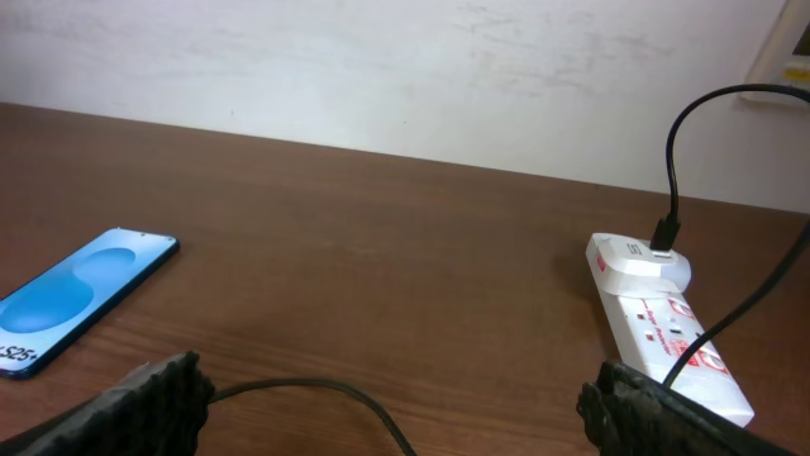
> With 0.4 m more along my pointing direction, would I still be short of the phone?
No.
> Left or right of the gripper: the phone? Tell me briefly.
Going by the photo, left.
